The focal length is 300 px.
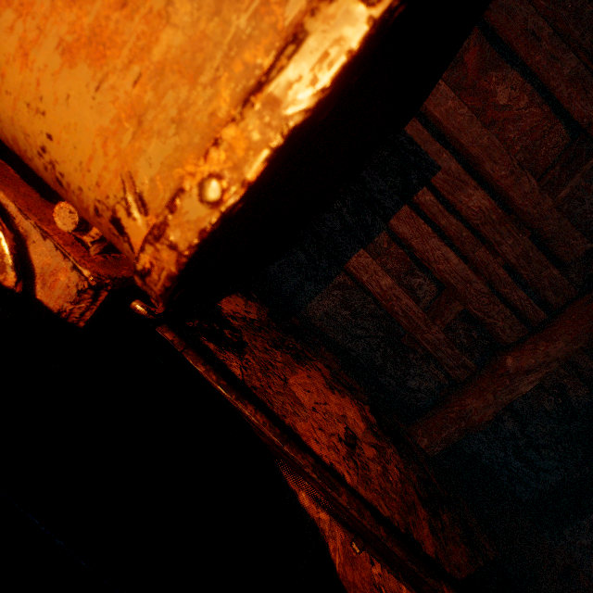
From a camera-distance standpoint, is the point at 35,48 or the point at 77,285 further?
the point at 77,285

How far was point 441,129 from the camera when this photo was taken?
2.43m

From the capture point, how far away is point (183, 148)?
314 mm

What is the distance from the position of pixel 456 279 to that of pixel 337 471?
6.38 feet

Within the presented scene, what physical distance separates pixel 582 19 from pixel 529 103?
527 millimetres

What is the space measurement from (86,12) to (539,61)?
3.17 metres

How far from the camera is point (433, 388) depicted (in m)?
3.56

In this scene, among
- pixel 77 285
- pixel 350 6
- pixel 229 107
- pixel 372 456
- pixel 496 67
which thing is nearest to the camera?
pixel 350 6

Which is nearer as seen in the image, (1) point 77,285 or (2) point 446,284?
(1) point 77,285

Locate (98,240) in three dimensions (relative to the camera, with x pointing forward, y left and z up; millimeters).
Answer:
(646, 431, 122)

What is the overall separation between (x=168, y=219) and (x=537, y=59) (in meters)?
3.21

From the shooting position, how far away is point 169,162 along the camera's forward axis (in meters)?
0.32

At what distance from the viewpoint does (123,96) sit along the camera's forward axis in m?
0.31

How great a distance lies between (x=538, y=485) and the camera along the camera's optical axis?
11.5 feet

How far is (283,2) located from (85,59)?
8.4 inches

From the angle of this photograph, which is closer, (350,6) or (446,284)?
(350,6)

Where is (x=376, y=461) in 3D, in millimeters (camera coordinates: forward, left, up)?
(1887, -510, -1052)

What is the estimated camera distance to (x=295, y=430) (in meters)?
1.61

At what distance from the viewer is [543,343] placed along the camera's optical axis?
244cm

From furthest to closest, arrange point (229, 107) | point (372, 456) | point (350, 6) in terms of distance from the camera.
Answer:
point (372, 456), point (229, 107), point (350, 6)

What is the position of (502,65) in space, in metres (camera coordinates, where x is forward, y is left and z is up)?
(2.55, -1.77, 1.99)

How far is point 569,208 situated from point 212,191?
376 cm

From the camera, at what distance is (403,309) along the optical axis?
9.07 feet
